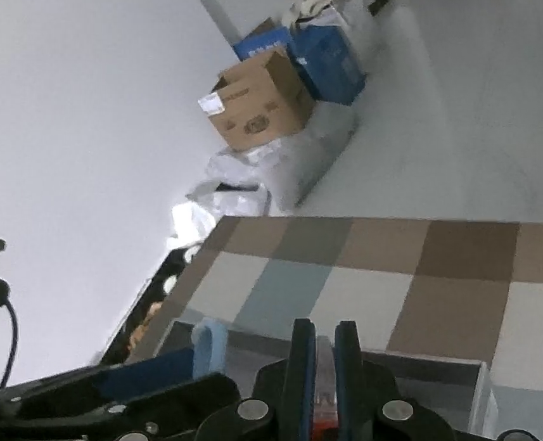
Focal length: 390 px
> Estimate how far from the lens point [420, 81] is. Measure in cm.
123.1cm.
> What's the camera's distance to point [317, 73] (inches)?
47.8in.
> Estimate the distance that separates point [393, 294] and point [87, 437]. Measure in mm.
191mm.
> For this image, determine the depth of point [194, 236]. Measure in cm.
114.5cm.
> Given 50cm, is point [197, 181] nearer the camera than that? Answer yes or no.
No.
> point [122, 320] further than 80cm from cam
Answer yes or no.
Yes.
